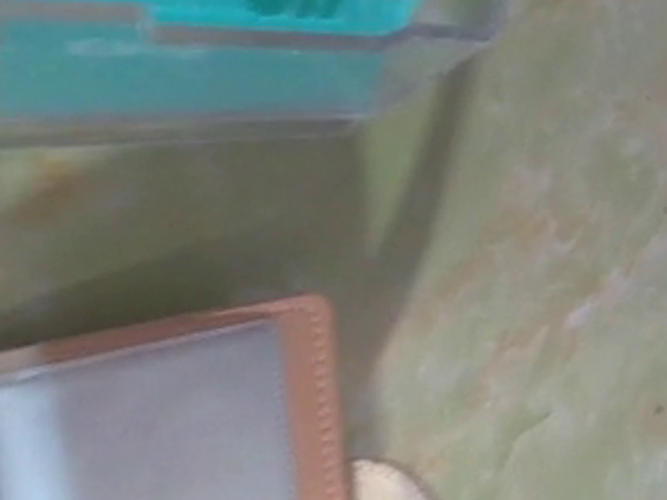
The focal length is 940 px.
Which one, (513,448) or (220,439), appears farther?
(513,448)

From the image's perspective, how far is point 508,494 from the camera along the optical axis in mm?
275

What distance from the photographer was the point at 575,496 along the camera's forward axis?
299 millimetres

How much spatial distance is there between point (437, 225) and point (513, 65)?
0.171 ft

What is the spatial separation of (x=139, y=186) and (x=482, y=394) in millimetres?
123

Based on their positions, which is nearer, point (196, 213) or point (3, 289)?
point (3, 289)

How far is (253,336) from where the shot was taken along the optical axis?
0.606 feet

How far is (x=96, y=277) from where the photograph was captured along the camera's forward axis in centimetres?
18.2

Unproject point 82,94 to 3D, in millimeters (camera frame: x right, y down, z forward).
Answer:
(-43, -27, 165)

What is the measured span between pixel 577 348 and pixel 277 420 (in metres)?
0.136

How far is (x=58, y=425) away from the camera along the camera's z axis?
164 mm

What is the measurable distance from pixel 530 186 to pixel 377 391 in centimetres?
7.8

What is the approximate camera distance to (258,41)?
0.178 metres

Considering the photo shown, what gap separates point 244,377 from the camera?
0.606 feet

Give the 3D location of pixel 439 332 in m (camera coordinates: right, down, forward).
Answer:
(0.028, 0.022, 0.249)

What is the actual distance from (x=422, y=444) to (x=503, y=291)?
5.0cm

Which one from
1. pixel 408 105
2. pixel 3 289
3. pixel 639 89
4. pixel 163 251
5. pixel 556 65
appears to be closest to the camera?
pixel 3 289

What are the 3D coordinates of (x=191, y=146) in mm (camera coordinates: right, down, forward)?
(-29, -21, 193)

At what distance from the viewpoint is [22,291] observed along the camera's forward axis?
172 millimetres

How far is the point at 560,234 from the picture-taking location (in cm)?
28.1

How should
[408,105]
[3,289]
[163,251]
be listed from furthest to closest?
[408,105] → [163,251] → [3,289]

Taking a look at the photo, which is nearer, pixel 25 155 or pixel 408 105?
pixel 25 155
